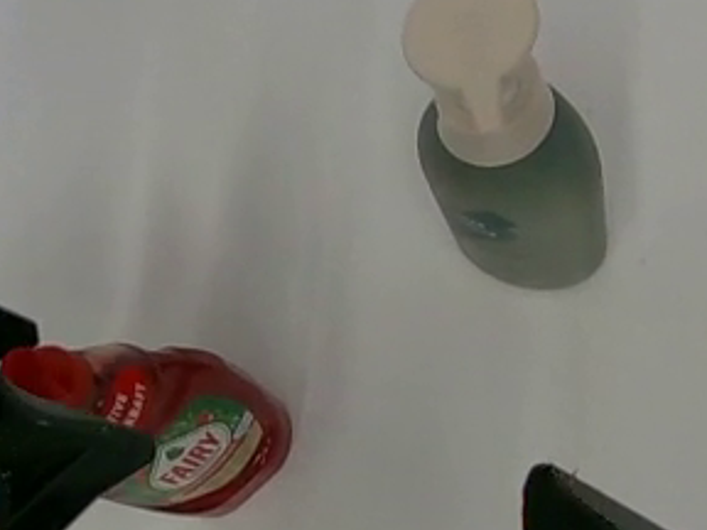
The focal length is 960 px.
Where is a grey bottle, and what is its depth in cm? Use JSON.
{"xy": [511, 160], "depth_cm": 38.7}
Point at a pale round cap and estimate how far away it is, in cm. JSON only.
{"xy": [472, 25], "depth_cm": 33.5}
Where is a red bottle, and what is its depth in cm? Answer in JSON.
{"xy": [217, 428], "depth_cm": 45.6}
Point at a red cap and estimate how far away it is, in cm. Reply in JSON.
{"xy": [52, 374], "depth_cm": 37.5}
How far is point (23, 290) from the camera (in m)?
0.635
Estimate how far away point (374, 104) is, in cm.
57.7
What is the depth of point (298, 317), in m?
0.560
